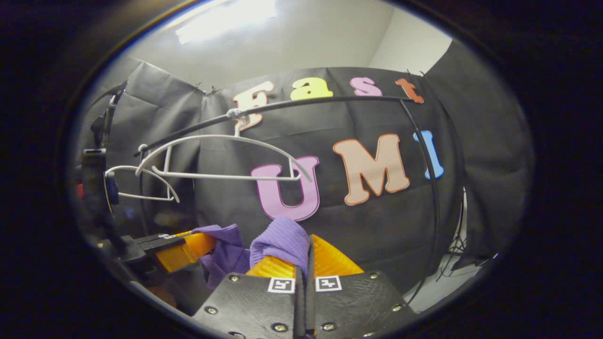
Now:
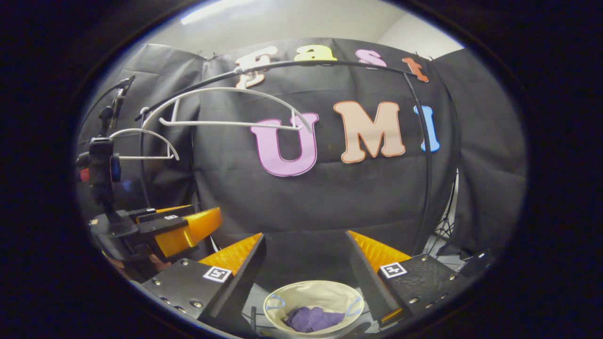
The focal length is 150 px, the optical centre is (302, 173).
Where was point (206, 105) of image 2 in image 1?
[205, 147]
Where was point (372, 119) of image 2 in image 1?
[373, 156]
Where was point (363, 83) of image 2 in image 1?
[361, 116]
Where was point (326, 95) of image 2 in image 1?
[324, 134]
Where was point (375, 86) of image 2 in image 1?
[373, 119]
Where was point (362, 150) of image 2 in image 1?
[365, 191]
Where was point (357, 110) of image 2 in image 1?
[357, 148]
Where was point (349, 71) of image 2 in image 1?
[346, 106]
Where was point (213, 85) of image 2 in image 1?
[210, 129]
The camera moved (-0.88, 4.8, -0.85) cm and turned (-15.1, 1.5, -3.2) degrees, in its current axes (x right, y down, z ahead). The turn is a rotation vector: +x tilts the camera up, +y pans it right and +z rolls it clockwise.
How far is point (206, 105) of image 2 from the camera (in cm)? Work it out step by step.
Match in image 1: (205, 147)
Lens distortion: too large to triangulate
Estimated depth ≈ 55.3 cm
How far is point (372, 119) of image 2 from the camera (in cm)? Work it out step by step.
Match in image 1: (373, 156)
Lens distortion: too large to triangulate
Estimated depth ≈ 58.9 cm
